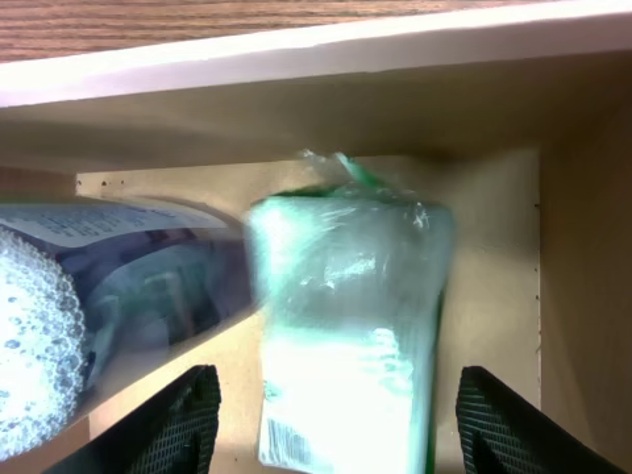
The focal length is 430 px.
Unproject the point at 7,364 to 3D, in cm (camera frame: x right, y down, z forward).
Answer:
(-5.1, 2.1, 7.2)

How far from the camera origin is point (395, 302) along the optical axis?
0.124m

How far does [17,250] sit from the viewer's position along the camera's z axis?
73 millimetres

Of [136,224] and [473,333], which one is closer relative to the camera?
[136,224]

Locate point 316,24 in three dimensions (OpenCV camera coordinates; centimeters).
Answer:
(0.0, -7.9, 15.7)

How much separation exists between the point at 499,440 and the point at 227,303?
0.091 metres

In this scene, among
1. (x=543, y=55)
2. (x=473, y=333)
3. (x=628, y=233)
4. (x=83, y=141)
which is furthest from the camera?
(x=473, y=333)

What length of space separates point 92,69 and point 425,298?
10.1 centimetres

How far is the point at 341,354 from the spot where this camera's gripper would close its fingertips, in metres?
0.031

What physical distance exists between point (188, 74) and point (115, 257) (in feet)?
0.151

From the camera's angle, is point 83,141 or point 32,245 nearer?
point 32,245

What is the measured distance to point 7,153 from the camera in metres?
0.122

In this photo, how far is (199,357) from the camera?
0.581 feet

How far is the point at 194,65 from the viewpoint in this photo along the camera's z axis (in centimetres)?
6.4

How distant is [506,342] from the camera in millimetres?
150

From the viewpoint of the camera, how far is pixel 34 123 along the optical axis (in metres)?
0.087

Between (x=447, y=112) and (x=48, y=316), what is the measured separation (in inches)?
3.36

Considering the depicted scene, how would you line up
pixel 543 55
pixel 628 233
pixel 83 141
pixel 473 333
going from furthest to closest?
pixel 473 333 → pixel 83 141 → pixel 628 233 → pixel 543 55

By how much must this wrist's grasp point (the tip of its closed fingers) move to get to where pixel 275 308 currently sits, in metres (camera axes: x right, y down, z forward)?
(-0.015, -0.013, 0.037)

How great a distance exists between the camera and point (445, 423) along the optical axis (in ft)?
0.512

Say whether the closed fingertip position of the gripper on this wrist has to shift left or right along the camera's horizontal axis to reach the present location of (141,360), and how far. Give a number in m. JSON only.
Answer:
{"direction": "left", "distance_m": 0.042}

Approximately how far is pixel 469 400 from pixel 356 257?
52 millimetres

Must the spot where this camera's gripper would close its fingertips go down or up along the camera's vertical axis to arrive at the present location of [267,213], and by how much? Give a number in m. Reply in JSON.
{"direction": "up", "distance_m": 0.042}

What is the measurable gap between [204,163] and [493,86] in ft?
0.383

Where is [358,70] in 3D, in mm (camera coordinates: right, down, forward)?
(6, -25, 63)

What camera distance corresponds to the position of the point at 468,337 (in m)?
0.154

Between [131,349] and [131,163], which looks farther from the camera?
[131,163]
